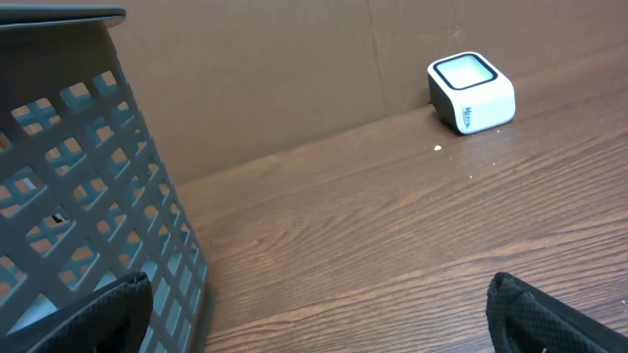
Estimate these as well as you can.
What distance is the scanner at column 471, row 93 from the camera at? Round it. Spell it out. Eighteen inches
From this vantage point, how far off is the basket wall at column 89, row 197? Round it. Spell it out. Seven inches
Work out how far point column 497, row 114 is from the camera's viewpoint. Round it. Spell it out. Eighteen inches
Which is at less depth: point column 587, row 202 or point column 439, row 335? Point column 439, row 335
What's the z-distance of point column 448, row 212 from the camera? Round it. Spell it out. Fourteen inches
Point column 51, row 323: less than 1 inch from camera? True or false? False
Check: point column 358, row 267 nearer than 30 inches to camera? True or false? True
